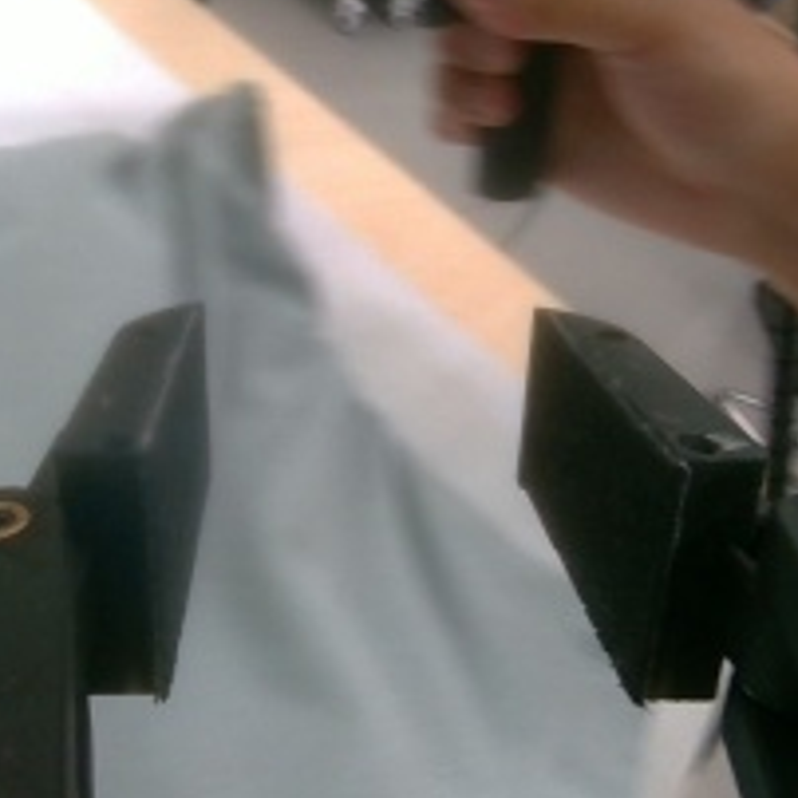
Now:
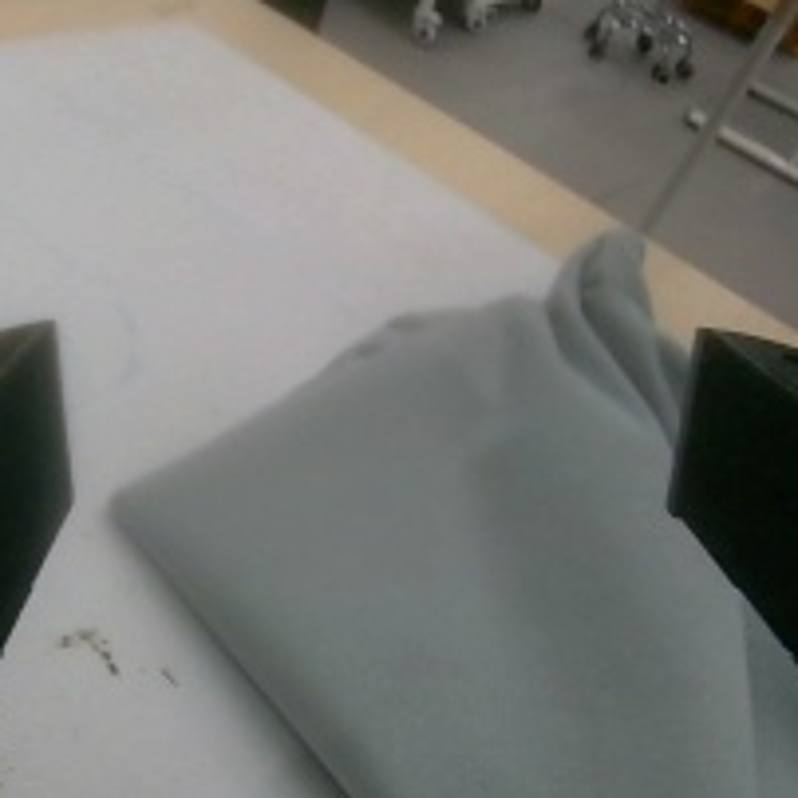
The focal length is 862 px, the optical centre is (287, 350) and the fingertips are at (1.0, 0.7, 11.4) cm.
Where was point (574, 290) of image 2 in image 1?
[168, 129]
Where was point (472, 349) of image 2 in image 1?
[30, 167]
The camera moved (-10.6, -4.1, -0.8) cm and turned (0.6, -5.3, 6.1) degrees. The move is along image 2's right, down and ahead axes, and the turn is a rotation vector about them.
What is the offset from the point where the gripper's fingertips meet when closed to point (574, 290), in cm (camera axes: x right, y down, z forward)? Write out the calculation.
Same point in image 1: (168, 129)
Lens distortion: small
Corrected for the turn = (168, 129) rotated by (-0.6, 5.3, -6.1) degrees = (227, 150)
Parallax in x = 227 - 574 = -347 px
Pixels from centre = 227 - 287 = -60 px
Depth = (focal length · move right - pixels from centre · move ahead) / parallax = (862 · (-10.6) - (-60) · (-0.8)) / (-347) = (-9137.2 - 48) / (-347) = -9185.2 / (-347) = 26.5 cm
Right of the camera = (x - centre x) · depth / focal length = (574 - 287) · 26.5 / 862 = 8.8 cm
Down from the camera = (y - centre y) · depth / focal length = (290 - 350) · 26.5 / 862 = -1.8 cm
From the fingertips = (right, down, depth) - fingertips = (8.8, -1.8, 26.5) - (1.0, 0.7, 11.4) = (7.8, -2.5, 15.1) cm
Is that point where the fingertips would close? no
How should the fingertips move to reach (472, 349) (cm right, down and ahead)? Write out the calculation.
Same point in image 1: (30, 167)
Lens distortion: small
Corrected for the turn = (30, 167) rotated by (-0.6, 5.3, -6.1) degrees = (98, 204)
Parallax in x = 98 - 472 = -374 px
Pixels from centre = 98 - 287 = -189 px
Depth = (focal length · move right - pixels from centre · move ahead) / parallax = (862 · (-10.6) - (-189) · (-0.8)) / (-374) = (-9137.2 - 151.2) / (-374) = -9288.4 / (-374) = 24.8 cm
Right of the camera = (x - centre x) · depth / focal length = (472 - 287) · 24.8 / 862 = 5.3 cm
Down from the camera = (y - centre y) · depth / focal length = (349 - 350) · 24.8 / 862 = 0.0 cm
From the fingertips = (right, down, depth) - fingertips = (5.3, 0.0, 24.8) - (1.0, 0.7, 11.4) = (4.3, -0.7, 13.4) cm
Is that point where the fingertips would close? no
